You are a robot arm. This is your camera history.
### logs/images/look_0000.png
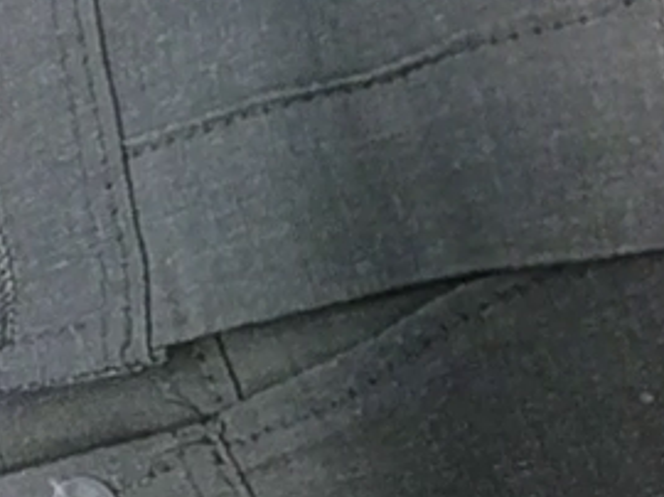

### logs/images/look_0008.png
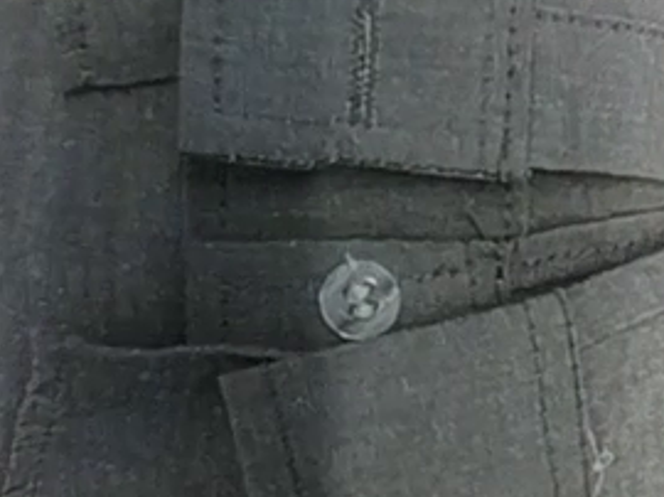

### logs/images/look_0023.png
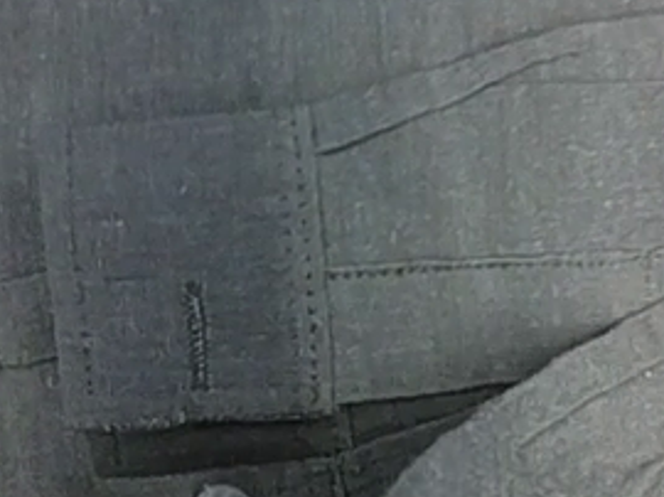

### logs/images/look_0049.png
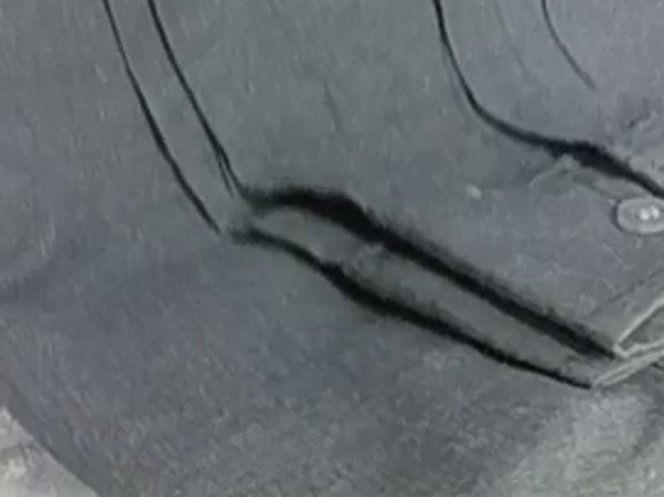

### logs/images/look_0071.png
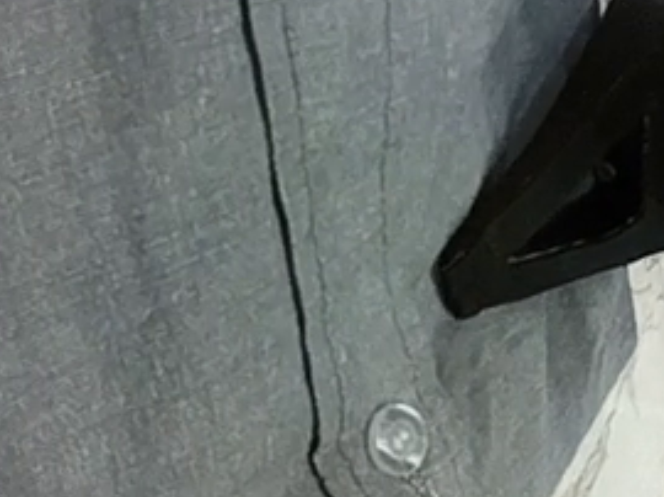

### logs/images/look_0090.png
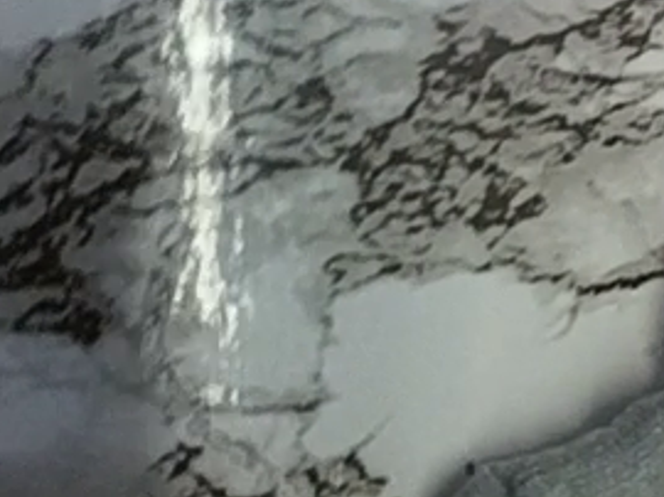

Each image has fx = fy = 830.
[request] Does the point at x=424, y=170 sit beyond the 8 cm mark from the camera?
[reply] yes
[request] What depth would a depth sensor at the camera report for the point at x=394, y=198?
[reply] ~9.7 cm
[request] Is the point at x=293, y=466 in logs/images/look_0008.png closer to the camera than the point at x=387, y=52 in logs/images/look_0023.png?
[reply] yes
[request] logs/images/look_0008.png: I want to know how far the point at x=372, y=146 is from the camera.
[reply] ~12.0 cm
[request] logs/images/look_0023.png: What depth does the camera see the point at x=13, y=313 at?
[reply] ~16.2 cm
